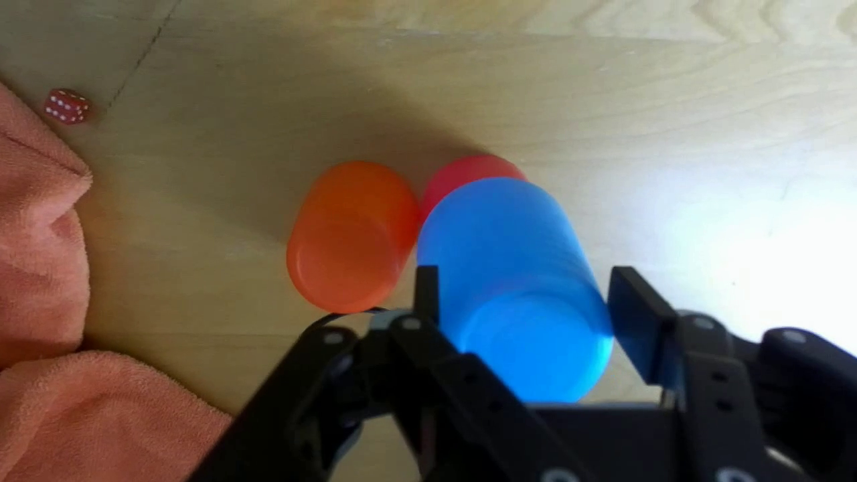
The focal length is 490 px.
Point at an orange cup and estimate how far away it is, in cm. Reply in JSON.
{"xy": [355, 229], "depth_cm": 23.1}
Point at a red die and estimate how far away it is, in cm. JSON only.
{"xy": [67, 104], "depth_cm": 27.7}
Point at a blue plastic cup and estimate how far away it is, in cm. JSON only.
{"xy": [525, 316], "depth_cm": 15.1}
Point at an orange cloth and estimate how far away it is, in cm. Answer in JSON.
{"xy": [102, 422], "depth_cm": 31.5}
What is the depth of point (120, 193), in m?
0.309
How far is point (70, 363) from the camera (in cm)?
30.4
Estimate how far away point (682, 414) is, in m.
0.087
